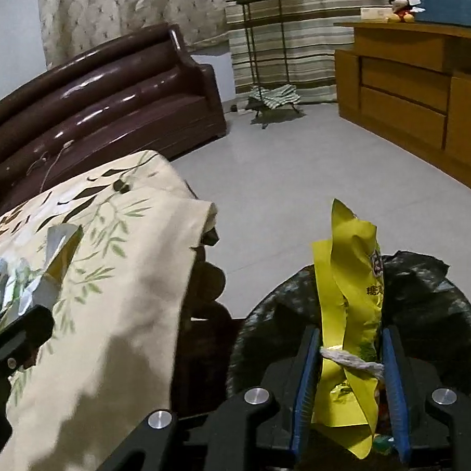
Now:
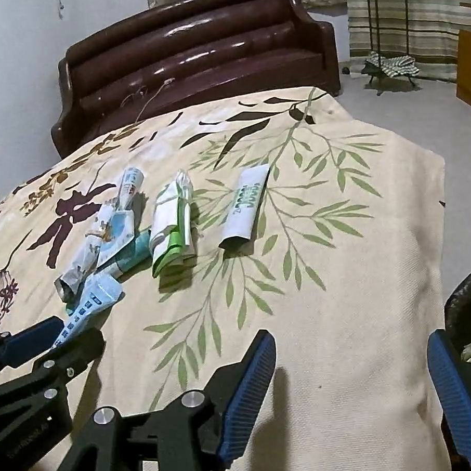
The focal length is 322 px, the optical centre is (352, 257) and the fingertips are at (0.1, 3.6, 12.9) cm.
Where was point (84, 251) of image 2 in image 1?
out of view
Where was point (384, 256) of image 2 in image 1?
[109, 307]
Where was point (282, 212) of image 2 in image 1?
[71, 281]
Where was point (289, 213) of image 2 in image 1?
[74, 281]
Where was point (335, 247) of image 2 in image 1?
[85, 305]
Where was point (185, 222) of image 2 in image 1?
[17, 299]
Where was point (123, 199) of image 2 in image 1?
out of view
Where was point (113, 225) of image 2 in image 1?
out of view
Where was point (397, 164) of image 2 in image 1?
[151, 224]
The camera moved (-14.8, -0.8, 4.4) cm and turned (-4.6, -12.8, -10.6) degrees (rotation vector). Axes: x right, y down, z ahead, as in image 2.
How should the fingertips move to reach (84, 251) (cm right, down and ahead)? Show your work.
Same point in image 1: out of view, so can't triangulate
Estimated depth ≈ 17.7 cm
Right of the camera ≈ -19.9 cm
Down from the camera ≈ -0.4 cm
From the fingertips = (right, down, depth) - fingertips = (-19.9, -0.4, 17.7) - (0.1, 3.6, 12.9) = (-20.0, -4.0, 4.8) cm
Would closing now pinch that exact spot? no
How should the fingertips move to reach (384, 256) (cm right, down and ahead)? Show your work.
Same point in image 1: (109, 307)
Lens distortion: too large to triangulate
Estimated depth ≈ 17.1 cm
Right of the camera = (x - centre x) × depth / focal length = (384 - 352) × 17.1 / 322 = 1.7 cm
Down from the camera = (y - centre y) × depth / focal length = (256 - 257) × 17.1 / 322 = -0.1 cm
From the fingertips = (right, down, depth) - fingertips = (1.7, -0.1, 17.1) - (0.1, 3.6, 12.9) = (1.6, -3.7, 4.2) cm
Would closing now pinch that exact spot? no
